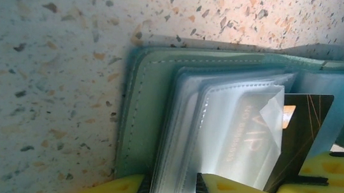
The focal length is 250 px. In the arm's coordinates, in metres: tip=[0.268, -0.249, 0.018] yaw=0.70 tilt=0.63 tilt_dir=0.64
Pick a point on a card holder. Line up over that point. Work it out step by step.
Card holder: at (146, 108)
Going straight down, the gripper lands at: (172, 185)
Offset right in the image ≈ -0.006 m
Offset up in the image ≈ 0.034 m
Image right, in the arm's axes = (cos(yaw), sin(yaw)) = (cos(0.70), sin(0.70)) = (0.765, 0.644)
Image up, in the arm's axes = (-sin(yaw), cos(yaw)) = (-0.644, 0.765)
Move = offset right · image right + offset up · image up = -0.006 · (0.765, 0.644) + 0.034 · (-0.644, 0.765) = (-0.026, 0.022) m
Target = tip + move = (0.268, -0.249) + (-0.026, 0.022) = (0.242, -0.227) m
Distance to move = √((-0.026)² + 0.022²) = 0.034 m
Lined up before moving (within 0.02 m)? 0.034 ≥ 0.02, so no
